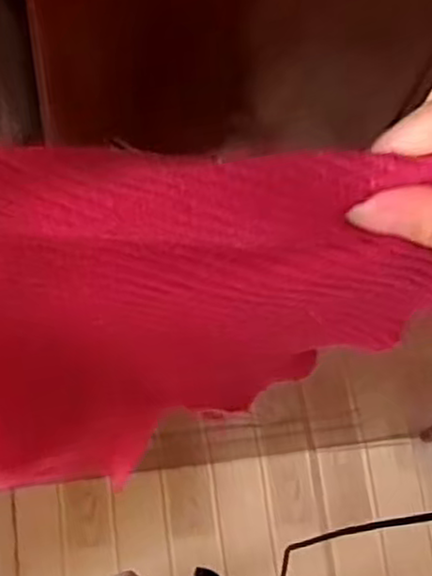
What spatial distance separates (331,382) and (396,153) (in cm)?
121.8

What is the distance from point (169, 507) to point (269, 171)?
47.00 inches

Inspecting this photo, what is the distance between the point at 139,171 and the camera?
212mm

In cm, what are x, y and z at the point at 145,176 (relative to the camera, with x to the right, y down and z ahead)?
(-2.0, -3.1, 21.2)

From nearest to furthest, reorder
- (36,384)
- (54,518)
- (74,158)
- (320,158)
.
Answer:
(74,158) < (320,158) < (36,384) < (54,518)

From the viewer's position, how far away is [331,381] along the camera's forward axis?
4.677ft

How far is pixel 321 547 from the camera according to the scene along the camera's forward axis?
1305 mm

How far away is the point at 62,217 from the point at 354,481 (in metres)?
1.28

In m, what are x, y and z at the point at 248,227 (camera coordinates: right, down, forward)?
(0.010, -0.018, 0.230)

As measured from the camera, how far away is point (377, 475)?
1377 mm

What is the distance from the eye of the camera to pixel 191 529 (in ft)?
4.30

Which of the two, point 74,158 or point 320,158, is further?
point 320,158

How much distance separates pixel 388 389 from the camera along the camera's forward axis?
1397mm

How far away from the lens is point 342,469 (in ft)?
4.55

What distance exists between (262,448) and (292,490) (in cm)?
10.0

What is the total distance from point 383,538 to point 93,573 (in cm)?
54.6

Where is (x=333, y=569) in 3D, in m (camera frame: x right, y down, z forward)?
(0.221, 0.519, 1.287)

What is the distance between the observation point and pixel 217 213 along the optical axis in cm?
22.2

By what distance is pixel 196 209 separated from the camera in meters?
0.22

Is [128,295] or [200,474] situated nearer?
[128,295]

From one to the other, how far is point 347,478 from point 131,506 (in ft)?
1.39

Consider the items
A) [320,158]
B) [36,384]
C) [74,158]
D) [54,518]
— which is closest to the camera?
[74,158]

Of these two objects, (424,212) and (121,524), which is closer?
(424,212)
